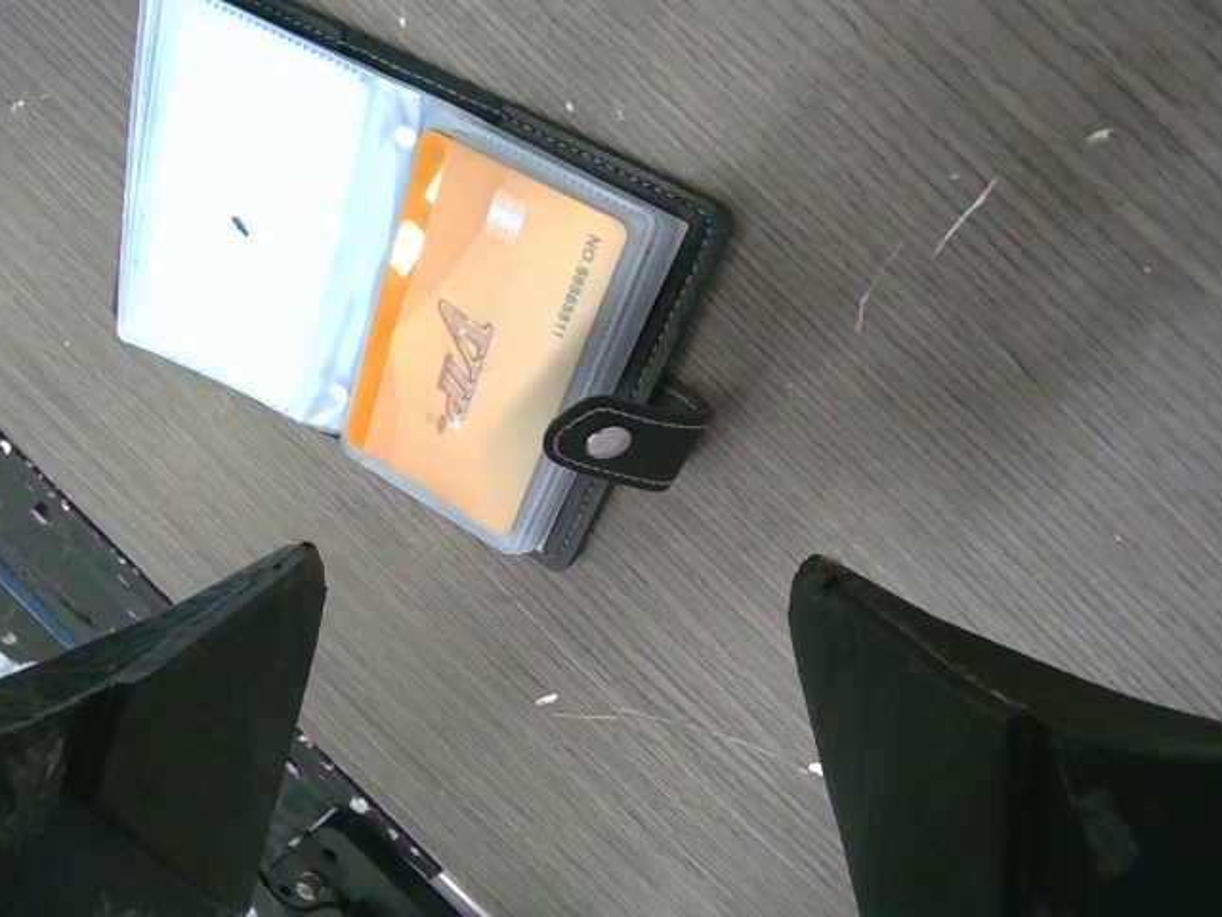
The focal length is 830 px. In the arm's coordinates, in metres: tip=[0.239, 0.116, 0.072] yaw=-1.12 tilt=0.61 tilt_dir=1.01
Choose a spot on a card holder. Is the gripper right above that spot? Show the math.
Card holder: pixel (581, 430)
Where the gripper would land: (612, 493)
Gap right in the picture: about -0.004 m
Gap up in the picture: about 0.017 m
Picture right, in the arm's axes = (cos(yaw), sin(yaw)) = (cos(-1.12), sin(-1.12)) = (0.436, -0.900)
Picture up, in the arm's axes = (-sin(yaw), cos(yaw)) = (0.900, 0.436)
Move = gap right * picture right + gap up * picture up = -0.004 * (0.436, -0.900) + 0.017 * (0.900, 0.436) = (0.014, 0.011) m
Target = tip + move = (0.239, 0.116) + (0.014, 0.011) = (0.253, 0.127) m
Length of the move = sqrt(0.014^2 + 0.011^2) = 0.018 m
Lined up (within 0.02 m)? 0.018 < 0.02, so yes
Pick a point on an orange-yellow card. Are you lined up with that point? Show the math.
Orange-yellow card: pixel (508, 249)
Where the gripper would land: (612, 493)
Gap right in the picture: about -0.029 m
Gap up in the picture: about 0.050 m
Picture right, in the arm's axes = (cos(yaw), sin(yaw)) = (cos(-1.12), sin(-1.12)) = (0.436, -0.900)
Picture up, in the arm's axes = (-sin(yaw), cos(yaw)) = (0.900, 0.436)
Move = gap right * picture right + gap up * picture up = -0.029 * (0.436, -0.900) + 0.050 * (0.900, 0.436) = (0.032, 0.048) m
Target = tip + move = (0.239, 0.116) + (0.032, 0.048) = (0.271, 0.164) m
Length of the move = sqrt(0.032^2 + 0.048^2) = 0.058 m
Lined up (within 0.02 m)? 0.058 >= 0.02, so no
